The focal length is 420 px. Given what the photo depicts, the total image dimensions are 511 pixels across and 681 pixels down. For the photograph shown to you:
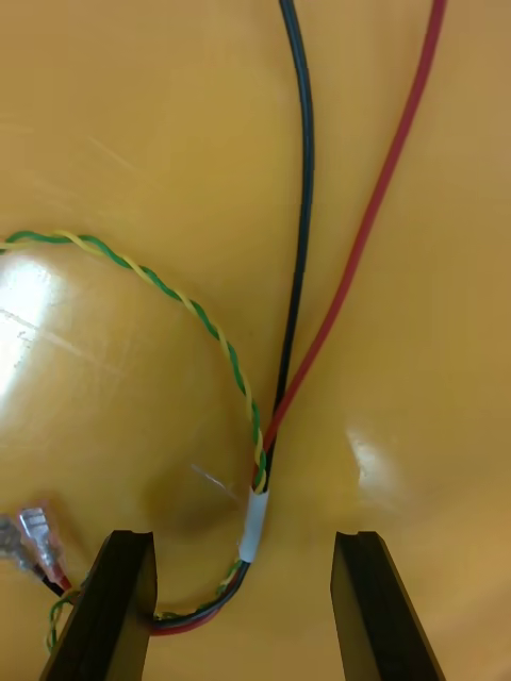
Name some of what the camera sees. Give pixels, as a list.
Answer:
- black-and-red cable (299, 266)

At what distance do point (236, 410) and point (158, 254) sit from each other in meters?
0.04

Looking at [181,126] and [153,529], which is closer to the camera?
[181,126]

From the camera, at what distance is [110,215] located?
0.07m

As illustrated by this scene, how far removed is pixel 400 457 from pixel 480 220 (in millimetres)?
56

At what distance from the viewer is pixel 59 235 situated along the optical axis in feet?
0.25

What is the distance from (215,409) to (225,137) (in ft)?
0.18

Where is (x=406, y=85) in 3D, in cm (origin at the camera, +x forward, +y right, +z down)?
(6.7, 2.6, -4.1)

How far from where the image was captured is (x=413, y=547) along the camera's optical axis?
0.11 meters

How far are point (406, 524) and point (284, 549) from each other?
33 millimetres

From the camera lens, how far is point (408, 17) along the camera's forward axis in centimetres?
6.3

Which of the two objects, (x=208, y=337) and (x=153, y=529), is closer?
(x=208, y=337)

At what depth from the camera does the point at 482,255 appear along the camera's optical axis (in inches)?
3.13

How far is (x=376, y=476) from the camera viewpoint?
0.336 ft

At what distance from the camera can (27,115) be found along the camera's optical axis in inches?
2.66

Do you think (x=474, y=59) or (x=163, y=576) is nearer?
(x=474, y=59)

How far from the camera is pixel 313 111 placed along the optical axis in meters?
0.07

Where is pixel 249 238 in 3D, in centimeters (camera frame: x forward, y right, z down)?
(7.7, 0.1, -1.9)
